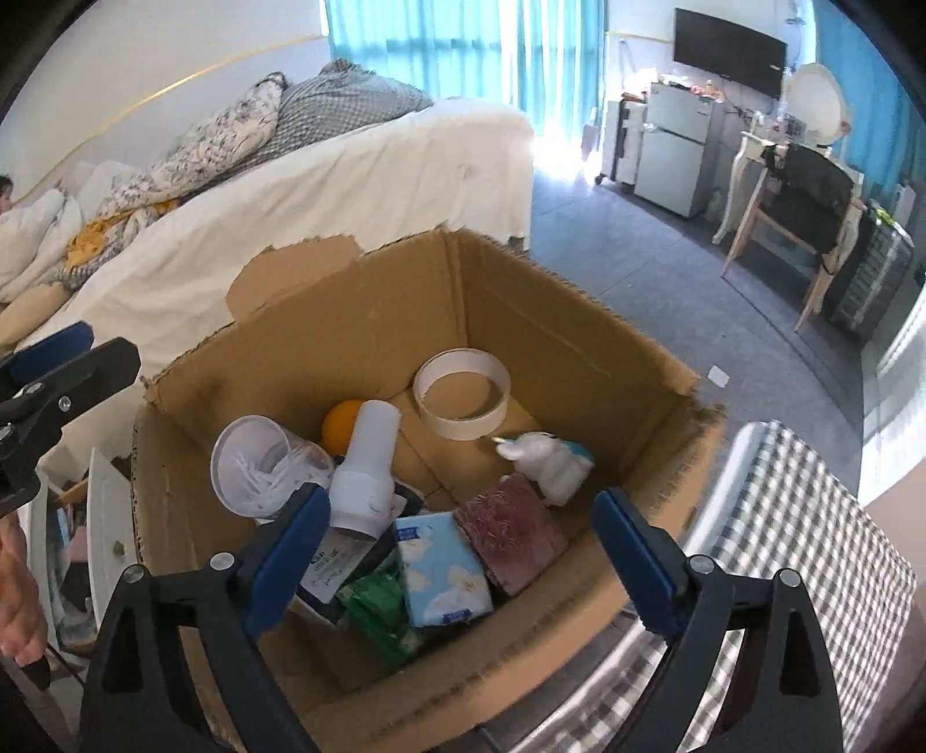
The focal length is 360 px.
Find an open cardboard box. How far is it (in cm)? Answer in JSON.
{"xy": [551, 323], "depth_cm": 23.2}
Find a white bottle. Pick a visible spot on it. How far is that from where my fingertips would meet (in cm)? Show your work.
Where the fingertips would meet: at (465, 487), depth: about 12.9 cm
White bottle: at (367, 470), depth: about 22.3 cm
Ahead = object depth - fingertip depth = 22.3 - 12.9 = 9.4 cm
Right of the fingertips: about -6.3 cm
Down from the fingertips: about 1.6 cm
Distance = sqrt(ahead^2 + right^2 + down^2) = sqrt(9.4^2 + (-6.3)^2 + 1.6^2) = 11.4 cm
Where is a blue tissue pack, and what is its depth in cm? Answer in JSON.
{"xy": [443, 567], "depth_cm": 20.2}
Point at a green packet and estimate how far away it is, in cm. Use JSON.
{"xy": [377, 607], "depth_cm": 18.8}
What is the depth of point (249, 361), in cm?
22.5
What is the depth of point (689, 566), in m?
0.063
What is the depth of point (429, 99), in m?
1.097
